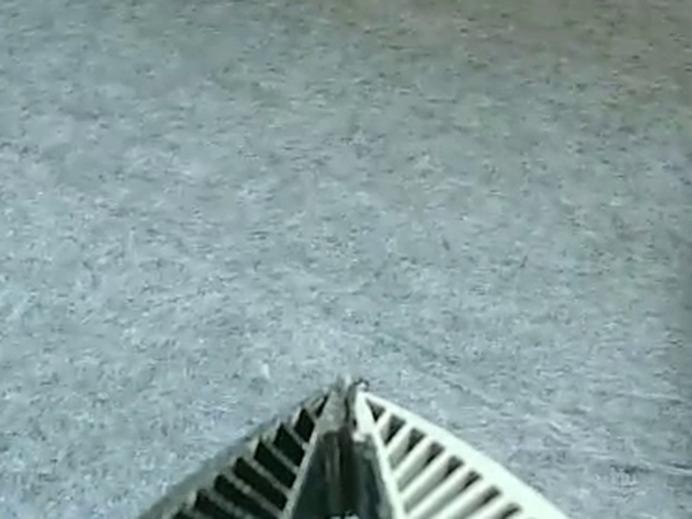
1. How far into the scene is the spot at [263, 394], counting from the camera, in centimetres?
Looks like 25.8 centimetres.
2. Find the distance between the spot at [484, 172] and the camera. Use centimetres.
32.6 centimetres from the camera.
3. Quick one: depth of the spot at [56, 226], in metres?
That's 0.314 metres.
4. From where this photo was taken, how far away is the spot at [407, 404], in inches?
I'd estimate 9.9 inches.
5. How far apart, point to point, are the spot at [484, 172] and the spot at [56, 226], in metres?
Just about 0.161 metres.
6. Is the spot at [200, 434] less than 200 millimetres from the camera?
no
